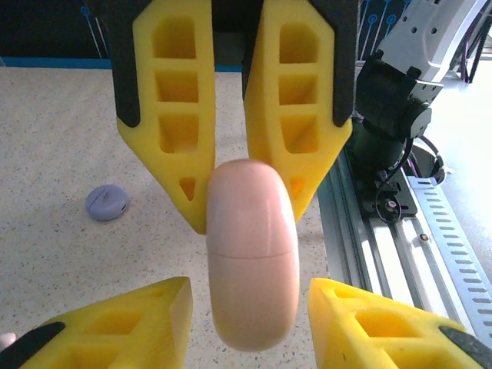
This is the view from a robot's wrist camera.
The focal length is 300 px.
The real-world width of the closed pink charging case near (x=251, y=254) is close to 0.02 metres.
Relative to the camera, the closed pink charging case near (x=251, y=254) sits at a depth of 0.06 metres.
